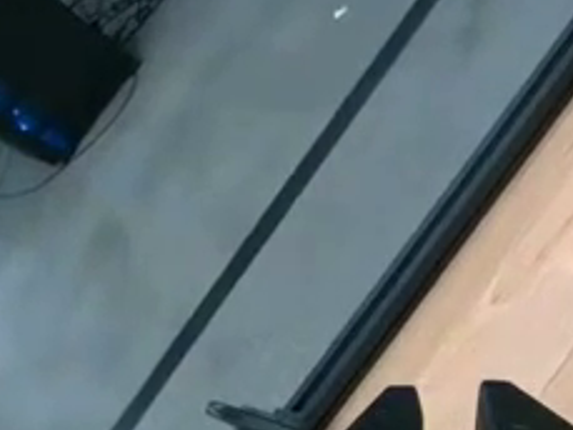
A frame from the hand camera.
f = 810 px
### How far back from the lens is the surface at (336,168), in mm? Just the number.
2007

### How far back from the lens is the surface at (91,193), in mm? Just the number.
2787

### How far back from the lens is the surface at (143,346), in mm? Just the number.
2196

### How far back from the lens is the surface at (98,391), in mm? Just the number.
2231

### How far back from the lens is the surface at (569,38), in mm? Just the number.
477

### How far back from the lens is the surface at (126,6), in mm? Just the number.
3138

